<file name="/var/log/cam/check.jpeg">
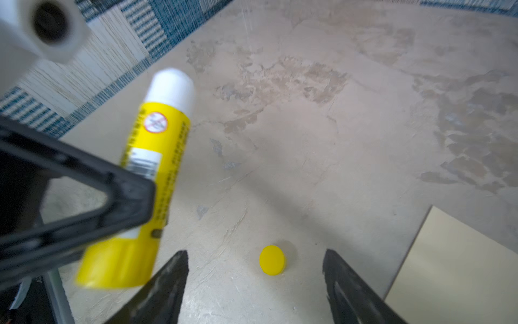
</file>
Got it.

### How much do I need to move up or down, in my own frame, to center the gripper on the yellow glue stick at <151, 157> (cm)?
up by 5.3

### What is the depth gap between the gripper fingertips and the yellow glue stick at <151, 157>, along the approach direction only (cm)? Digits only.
1.0

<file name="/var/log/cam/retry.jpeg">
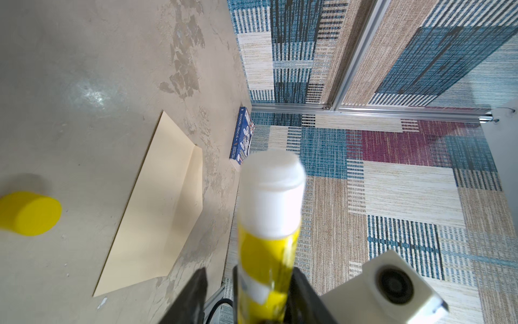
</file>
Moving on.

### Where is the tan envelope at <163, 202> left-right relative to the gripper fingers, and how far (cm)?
left by 13.3

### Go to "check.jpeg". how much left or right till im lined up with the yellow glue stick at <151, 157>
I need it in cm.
left by 4.5

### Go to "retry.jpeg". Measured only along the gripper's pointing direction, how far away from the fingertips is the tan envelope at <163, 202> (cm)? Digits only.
16.7

